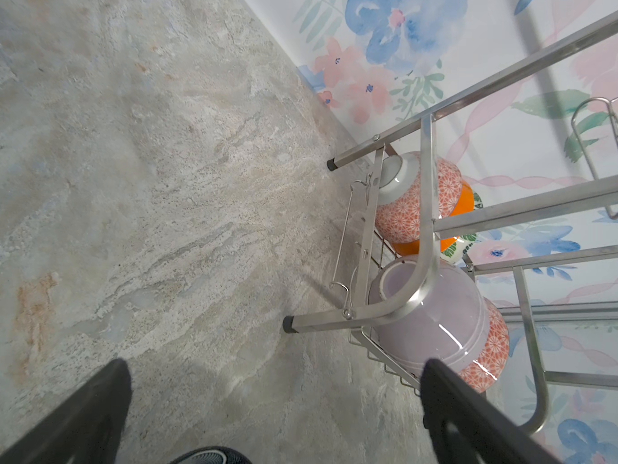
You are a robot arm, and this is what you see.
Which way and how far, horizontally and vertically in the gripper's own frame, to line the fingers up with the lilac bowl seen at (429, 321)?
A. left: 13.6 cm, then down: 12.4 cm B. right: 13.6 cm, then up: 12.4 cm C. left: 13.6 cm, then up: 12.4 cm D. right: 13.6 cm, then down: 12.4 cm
D. right: 13.6 cm, then down: 12.4 cm

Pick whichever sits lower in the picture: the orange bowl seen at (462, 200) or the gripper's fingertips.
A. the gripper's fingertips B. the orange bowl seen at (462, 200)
A. the gripper's fingertips

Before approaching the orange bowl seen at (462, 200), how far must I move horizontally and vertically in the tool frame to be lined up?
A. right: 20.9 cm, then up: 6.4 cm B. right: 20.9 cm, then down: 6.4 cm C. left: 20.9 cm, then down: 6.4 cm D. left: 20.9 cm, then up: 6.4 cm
B. right: 20.9 cm, then down: 6.4 cm

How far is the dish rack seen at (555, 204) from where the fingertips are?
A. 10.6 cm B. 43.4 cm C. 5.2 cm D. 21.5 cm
D. 21.5 cm

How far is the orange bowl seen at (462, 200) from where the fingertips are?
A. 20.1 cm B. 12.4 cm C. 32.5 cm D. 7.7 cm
C. 32.5 cm

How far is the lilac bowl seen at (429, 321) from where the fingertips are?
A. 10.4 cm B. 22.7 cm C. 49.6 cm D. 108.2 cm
B. 22.7 cm

